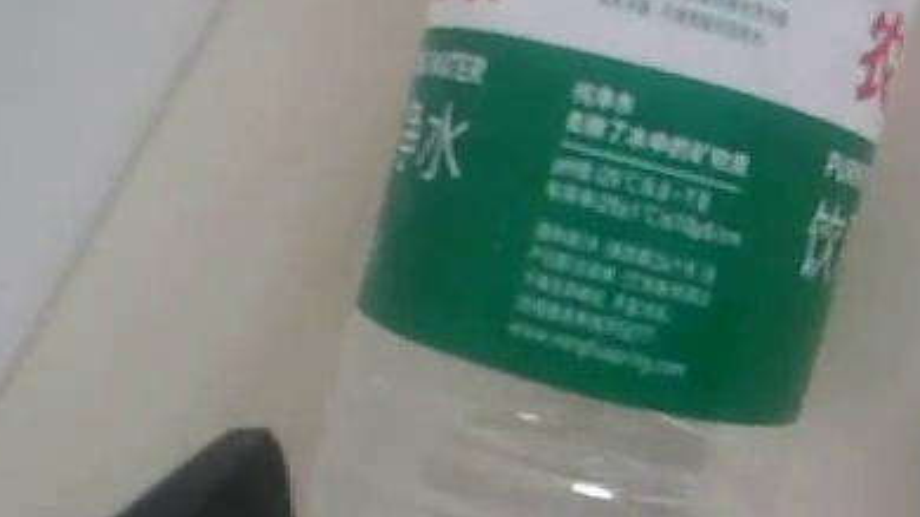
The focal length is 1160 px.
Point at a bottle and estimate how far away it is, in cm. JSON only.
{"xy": [628, 218], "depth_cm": 12.5}
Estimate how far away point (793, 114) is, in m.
0.127
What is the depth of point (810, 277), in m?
0.134
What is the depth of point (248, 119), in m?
0.248
